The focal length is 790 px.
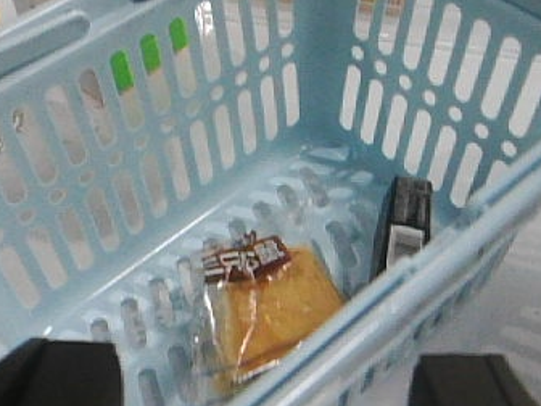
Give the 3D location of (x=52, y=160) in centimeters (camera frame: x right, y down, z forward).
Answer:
(-11.5, -2.2, 41.9)

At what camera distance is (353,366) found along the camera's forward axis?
267 mm

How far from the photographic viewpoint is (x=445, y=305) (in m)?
0.432

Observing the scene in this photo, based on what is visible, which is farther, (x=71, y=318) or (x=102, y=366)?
(x=71, y=318)

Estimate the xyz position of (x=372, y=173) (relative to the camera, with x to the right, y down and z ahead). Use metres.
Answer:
(0.070, -0.020, 0.541)

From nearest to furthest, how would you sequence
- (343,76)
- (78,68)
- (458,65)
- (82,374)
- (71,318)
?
1. (82,374)
2. (78,68)
3. (458,65)
4. (71,318)
5. (343,76)

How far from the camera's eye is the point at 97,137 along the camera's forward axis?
0.426m

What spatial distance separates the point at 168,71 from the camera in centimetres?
43.6

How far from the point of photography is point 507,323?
1.561 feet

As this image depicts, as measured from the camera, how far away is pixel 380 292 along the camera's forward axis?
275 millimetres

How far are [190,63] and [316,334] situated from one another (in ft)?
0.743

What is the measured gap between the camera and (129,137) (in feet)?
1.454

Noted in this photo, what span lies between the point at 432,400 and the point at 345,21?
15.91 inches

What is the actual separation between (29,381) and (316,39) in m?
0.421

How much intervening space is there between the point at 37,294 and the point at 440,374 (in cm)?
38.9

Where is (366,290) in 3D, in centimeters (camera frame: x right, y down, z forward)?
(3.4, 3.1, 27.6)

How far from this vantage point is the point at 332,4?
1.578 feet

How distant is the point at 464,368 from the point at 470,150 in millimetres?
405

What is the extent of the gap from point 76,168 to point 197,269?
11.1 centimetres

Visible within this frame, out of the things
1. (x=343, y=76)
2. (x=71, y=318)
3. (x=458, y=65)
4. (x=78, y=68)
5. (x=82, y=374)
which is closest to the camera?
(x=82, y=374)

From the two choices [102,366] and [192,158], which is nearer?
[102,366]

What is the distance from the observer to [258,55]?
48.0 cm
